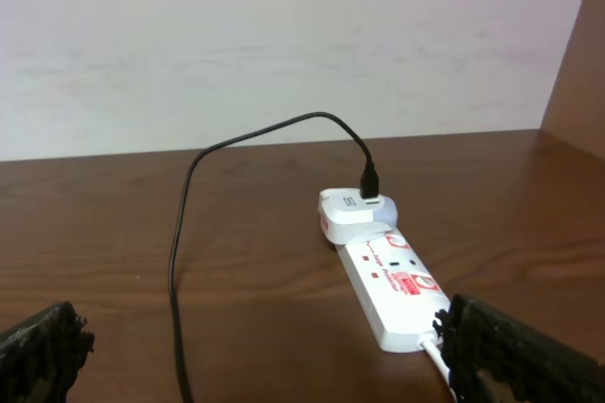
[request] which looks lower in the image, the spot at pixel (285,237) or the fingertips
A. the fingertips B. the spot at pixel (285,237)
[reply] A
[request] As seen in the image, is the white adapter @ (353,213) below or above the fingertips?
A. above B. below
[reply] A
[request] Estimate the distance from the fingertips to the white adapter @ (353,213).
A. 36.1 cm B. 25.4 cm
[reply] B
